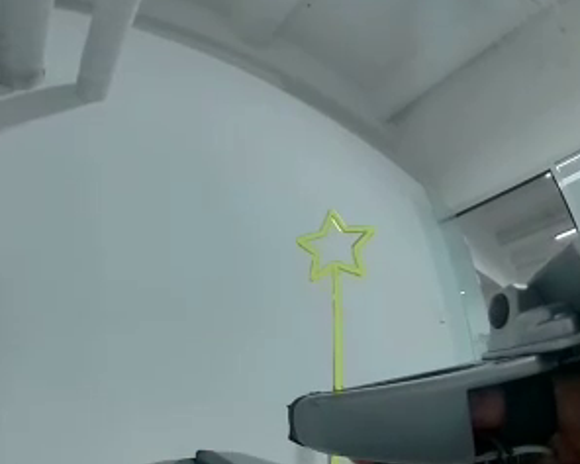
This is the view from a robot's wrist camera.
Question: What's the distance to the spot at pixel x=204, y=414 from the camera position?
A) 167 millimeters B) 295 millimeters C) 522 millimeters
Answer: C) 522 millimeters

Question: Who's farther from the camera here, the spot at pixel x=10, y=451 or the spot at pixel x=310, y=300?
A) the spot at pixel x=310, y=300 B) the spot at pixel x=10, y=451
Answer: A) the spot at pixel x=310, y=300

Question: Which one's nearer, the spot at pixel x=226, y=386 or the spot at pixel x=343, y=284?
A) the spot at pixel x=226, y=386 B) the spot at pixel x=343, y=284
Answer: A) the spot at pixel x=226, y=386

